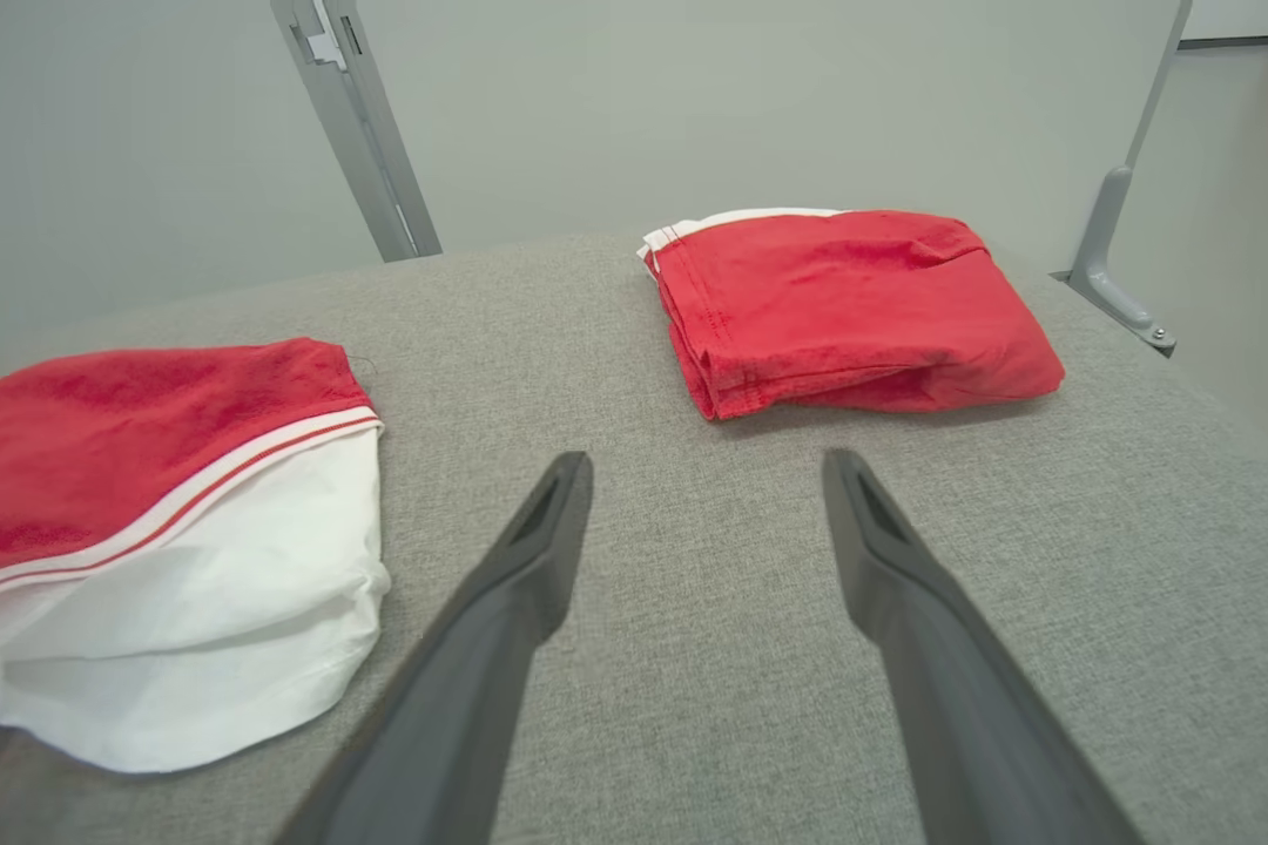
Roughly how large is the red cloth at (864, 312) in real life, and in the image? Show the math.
Actual size ≈ 15.9 cm
Endpoints: (670, 319), (1025, 307)
Size in the image = sqrt((1025 - 670)^2 + (319 - 307)^2) = 355 px
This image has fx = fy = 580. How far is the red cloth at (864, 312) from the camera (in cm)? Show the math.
Depth = focal length * actual size / size in the image = 580 * 15.9 / 355 = 26.0 cm
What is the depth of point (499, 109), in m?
0.61
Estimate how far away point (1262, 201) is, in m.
1.32
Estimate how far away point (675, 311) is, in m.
0.28
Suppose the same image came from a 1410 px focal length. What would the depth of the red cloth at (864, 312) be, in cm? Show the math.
Depth = focal length * actual size / size in the image = 1410 * 15.9 / 355 = 63.2 cm
